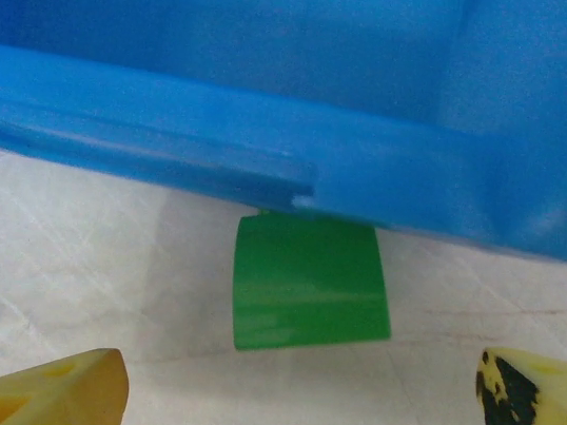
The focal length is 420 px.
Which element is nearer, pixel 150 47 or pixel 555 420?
pixel 555 420

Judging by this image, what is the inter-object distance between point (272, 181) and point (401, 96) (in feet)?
0.199

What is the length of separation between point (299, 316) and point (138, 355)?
2.35 inches

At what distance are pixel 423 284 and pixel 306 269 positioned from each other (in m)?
0.041

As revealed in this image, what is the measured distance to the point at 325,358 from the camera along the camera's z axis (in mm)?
112

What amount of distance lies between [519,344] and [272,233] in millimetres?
72

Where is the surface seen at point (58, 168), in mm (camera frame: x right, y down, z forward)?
(-68, -13, 126)

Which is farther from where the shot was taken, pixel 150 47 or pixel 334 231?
pixel 150 47

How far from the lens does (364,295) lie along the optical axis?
0.084m

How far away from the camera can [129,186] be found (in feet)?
0.402

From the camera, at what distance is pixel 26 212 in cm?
12.6

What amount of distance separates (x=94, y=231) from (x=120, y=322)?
28 mm

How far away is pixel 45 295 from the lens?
0.123 metres

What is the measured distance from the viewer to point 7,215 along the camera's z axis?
0.127m

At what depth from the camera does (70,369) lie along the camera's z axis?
0.080 m

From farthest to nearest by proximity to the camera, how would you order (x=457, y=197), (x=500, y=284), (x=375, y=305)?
1. (x=500, y=284)
2. (x=375, y=305)
3. (x=457, y=197)

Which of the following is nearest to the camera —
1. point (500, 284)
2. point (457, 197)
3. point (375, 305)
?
point (457, 197)

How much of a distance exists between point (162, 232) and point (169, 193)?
11 mm

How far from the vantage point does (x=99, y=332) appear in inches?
4.75

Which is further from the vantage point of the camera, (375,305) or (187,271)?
(187,271)

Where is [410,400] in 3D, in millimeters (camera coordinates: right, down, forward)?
(34, 50, 109)

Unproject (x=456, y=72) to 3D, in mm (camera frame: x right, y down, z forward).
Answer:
(43, -35, 102)

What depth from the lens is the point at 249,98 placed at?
0.063 meters
